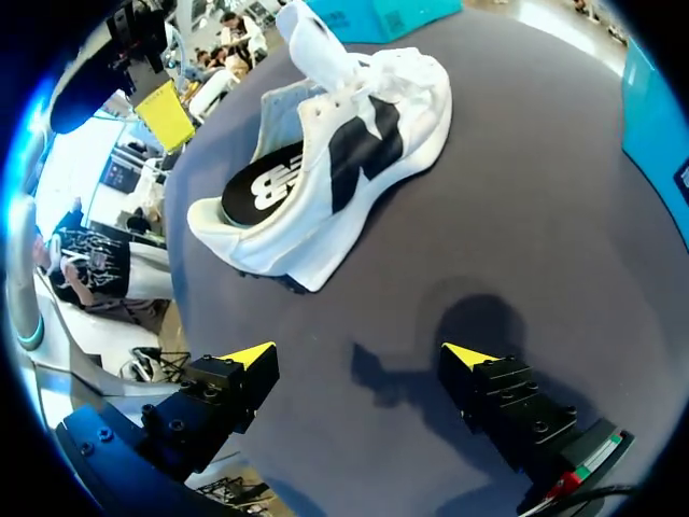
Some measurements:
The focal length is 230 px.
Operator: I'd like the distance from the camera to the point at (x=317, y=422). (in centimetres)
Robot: Looks like 18.3 centimetres.
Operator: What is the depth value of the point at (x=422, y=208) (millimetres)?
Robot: The point at (x=422, y=208) sits about 185 millimetres away.
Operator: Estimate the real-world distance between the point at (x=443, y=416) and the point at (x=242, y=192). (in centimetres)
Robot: I'd say 23.4 centimetres.
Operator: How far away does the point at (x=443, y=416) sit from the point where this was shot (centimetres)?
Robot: Approximately 14.3 centimetres.
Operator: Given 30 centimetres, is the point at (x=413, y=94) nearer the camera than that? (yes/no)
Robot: Yes
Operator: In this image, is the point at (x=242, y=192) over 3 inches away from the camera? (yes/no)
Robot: Yes
